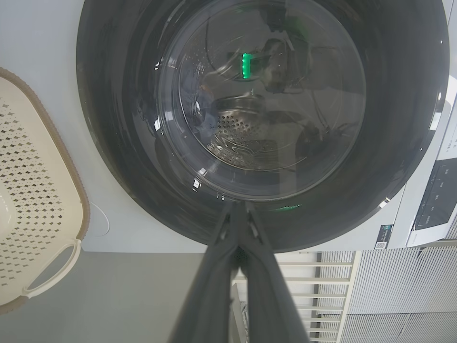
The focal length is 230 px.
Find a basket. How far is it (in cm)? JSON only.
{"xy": [15, 204], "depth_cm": 38.5}
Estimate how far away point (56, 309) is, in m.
0.46
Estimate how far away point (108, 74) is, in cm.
28.9
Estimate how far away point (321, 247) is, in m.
0.44
